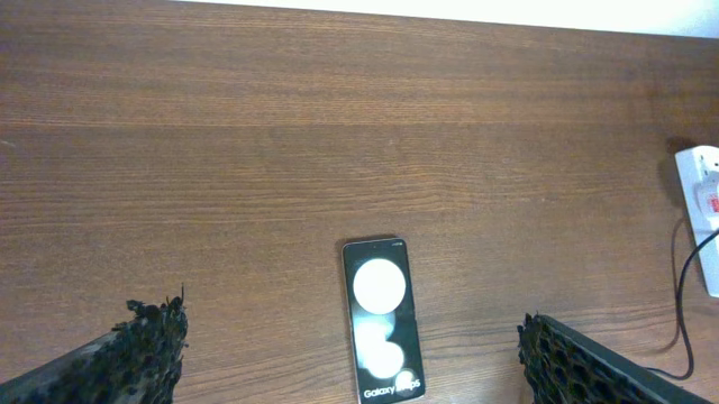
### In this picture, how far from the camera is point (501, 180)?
452 millimetres

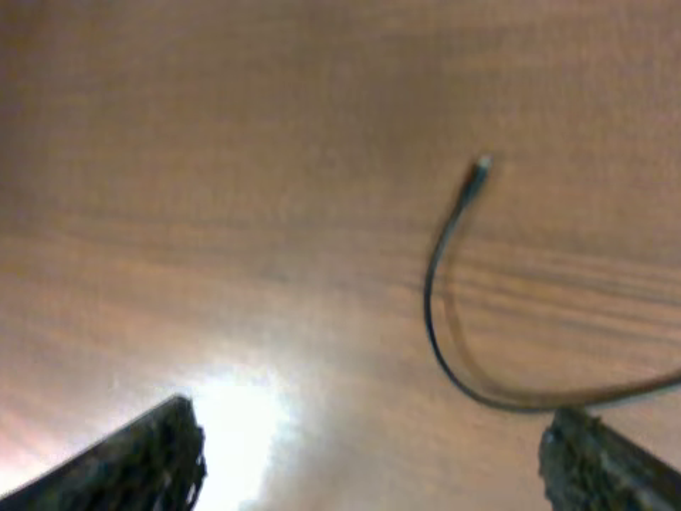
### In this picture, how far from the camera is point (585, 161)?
233 millimetres

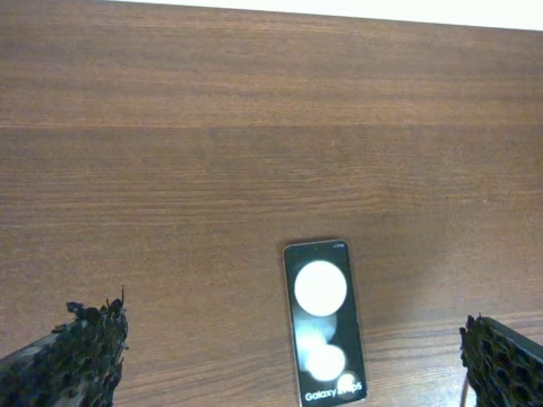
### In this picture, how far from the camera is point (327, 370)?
367 millimetres

